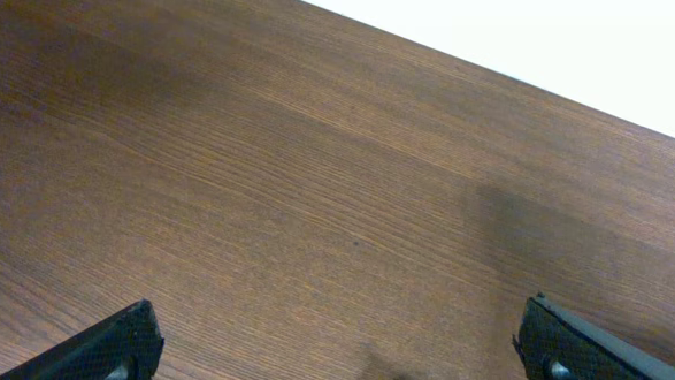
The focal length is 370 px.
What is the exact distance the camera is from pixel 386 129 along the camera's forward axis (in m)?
0.397

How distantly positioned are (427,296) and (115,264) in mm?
274

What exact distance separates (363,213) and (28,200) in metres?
0.303

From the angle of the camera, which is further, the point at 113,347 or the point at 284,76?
the point at 284,76

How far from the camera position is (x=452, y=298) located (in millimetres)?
337

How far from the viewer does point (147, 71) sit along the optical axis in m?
0.396

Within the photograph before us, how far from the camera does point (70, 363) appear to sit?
0.066 meters

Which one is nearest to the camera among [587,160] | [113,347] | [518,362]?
[113,347]

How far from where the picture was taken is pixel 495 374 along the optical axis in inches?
12.48

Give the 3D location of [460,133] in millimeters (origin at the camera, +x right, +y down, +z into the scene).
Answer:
(134, -62, 404)

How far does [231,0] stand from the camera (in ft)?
1.457

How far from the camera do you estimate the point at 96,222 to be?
1.091 feet

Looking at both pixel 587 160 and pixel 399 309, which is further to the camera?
pixel 587 160

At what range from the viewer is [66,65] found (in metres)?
0.390

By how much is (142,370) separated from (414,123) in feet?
1.177

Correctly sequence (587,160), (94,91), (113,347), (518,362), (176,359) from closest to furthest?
(113,347), (176,359), (518,362), (94,91), (587,160)

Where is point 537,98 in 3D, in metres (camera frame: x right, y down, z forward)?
(0.236, -0.108, 0.433)

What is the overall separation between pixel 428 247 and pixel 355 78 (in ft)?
0.658

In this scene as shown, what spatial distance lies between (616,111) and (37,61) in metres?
0.645

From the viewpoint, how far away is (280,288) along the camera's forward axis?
0.327 m

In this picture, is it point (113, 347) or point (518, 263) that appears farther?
point (518, 263)

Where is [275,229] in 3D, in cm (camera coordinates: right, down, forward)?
(-5.7, 3.6, 34.6)

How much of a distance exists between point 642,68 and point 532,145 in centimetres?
12.7
